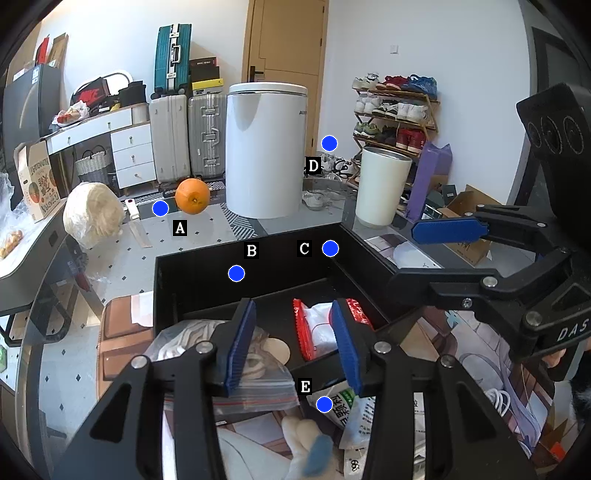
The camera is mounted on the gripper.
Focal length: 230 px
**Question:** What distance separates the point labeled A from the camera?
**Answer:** 38.7 cm

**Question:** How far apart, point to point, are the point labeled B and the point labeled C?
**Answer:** 9.8 cm

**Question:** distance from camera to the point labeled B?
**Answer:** 19.7 cm

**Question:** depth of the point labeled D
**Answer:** 237.0 cm

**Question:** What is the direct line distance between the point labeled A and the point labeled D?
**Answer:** 235.2 cm

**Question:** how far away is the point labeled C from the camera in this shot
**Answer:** 23.2 cm

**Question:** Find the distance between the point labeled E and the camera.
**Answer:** 13.2 cm

